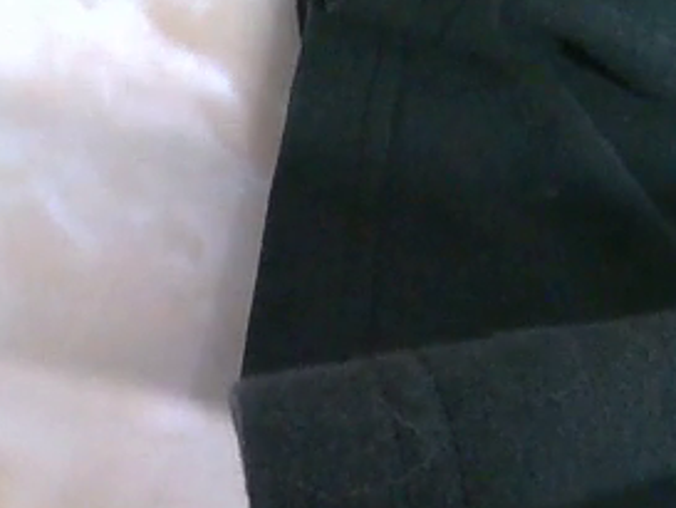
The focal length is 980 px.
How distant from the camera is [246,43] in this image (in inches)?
8.75

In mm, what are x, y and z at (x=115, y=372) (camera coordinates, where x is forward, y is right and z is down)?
(188, -44, 23)

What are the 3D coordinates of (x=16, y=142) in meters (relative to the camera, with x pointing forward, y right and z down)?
(0.197, -0.065, -0.022)

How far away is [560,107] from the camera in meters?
0.237

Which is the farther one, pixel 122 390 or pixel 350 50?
pixel 350 50

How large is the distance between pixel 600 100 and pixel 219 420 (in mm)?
121

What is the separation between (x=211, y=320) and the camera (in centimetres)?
19.9

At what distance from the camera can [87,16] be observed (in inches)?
8.32

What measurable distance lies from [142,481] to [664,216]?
0.447 feet

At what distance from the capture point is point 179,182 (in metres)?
0.206

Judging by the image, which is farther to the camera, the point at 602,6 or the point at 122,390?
the point at 602,6

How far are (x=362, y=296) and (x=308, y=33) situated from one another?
6.1 cm

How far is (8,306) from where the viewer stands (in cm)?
18.5

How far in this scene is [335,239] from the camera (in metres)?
0.211

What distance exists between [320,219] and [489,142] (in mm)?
46

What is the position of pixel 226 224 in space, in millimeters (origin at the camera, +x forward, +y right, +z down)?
(207, -24, -6)

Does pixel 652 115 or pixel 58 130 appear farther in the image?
pixel 652 115

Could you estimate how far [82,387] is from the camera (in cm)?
18.5

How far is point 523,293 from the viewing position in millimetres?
220

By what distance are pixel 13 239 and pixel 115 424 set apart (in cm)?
4.2
